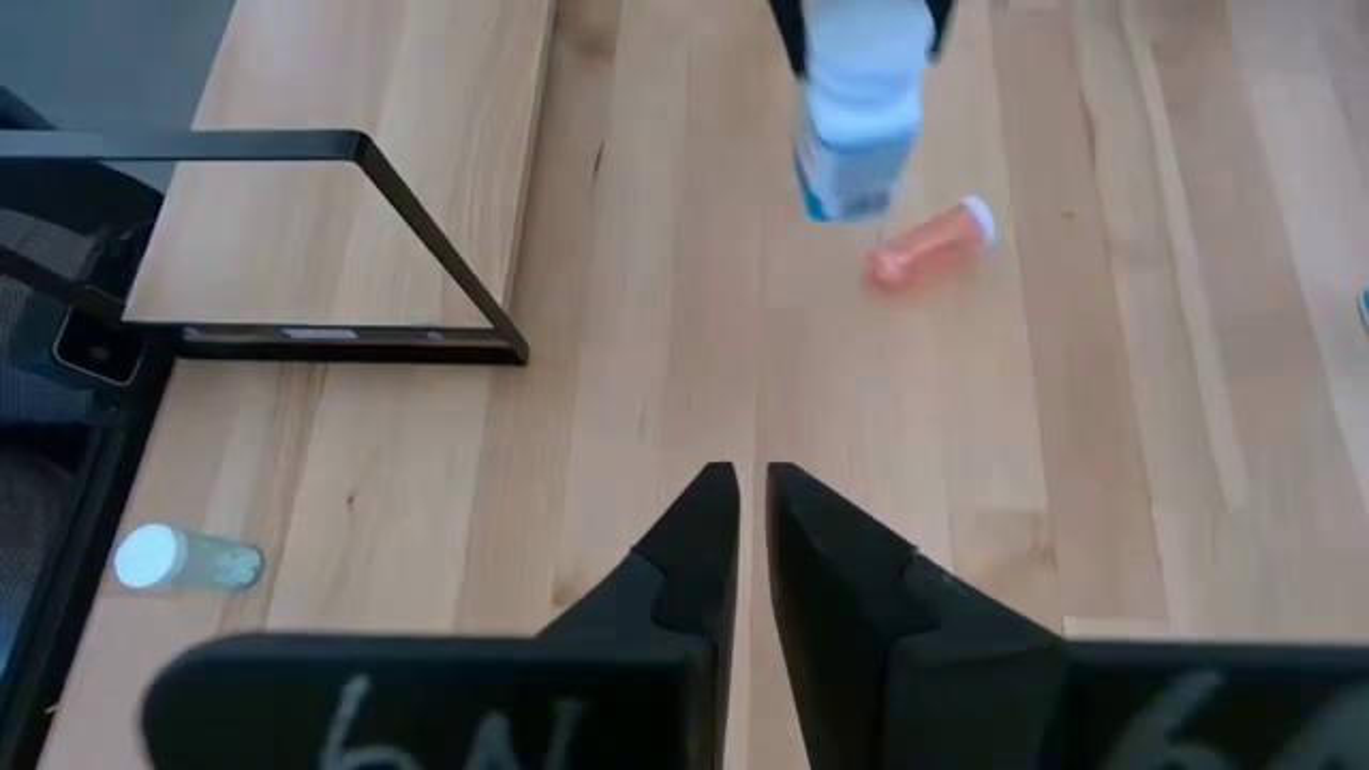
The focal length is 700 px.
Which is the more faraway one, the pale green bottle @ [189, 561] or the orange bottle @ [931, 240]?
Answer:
the orange bottle
